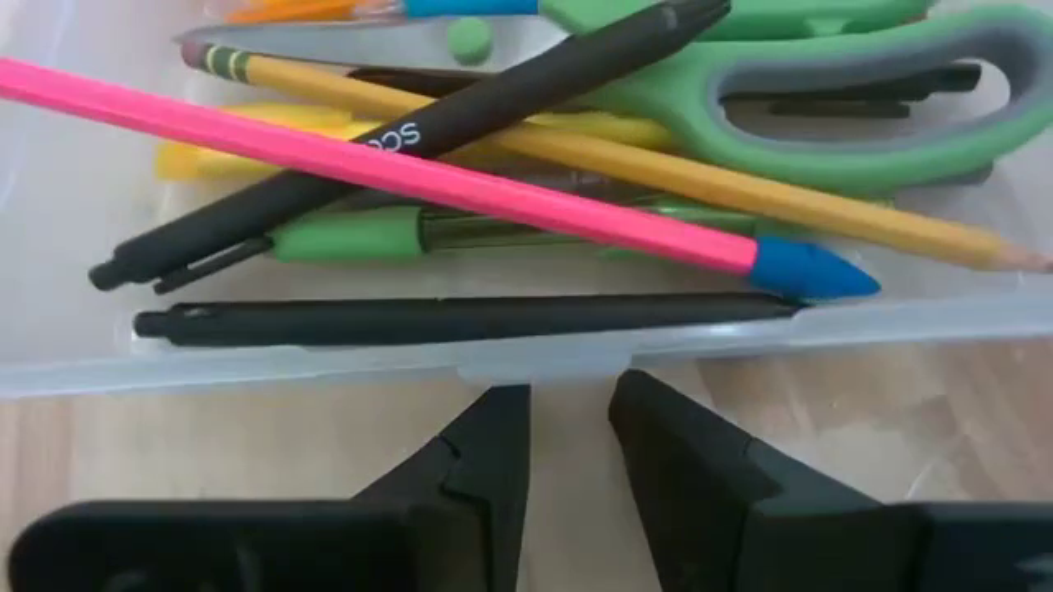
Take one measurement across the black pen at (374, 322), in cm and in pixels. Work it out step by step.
Actual size: about 12.8 cm
Edges: (135, 327), (792, 314)
Size in the image = sqrt((792 - 135)^2 + (327 - 314)^2) = 657 px
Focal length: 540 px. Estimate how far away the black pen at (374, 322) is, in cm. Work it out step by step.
Distance = focal length * actual size / size in the image = 540 * 12.8 / 657 = 10.5 cm
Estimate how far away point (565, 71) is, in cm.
8.7
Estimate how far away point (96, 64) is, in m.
0.145
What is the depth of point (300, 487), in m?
0.105
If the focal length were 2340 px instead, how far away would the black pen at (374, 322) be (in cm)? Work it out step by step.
Distance = focal length * actual size / size in the image = 2340 * 12.8 / 657 = 45.6 cm
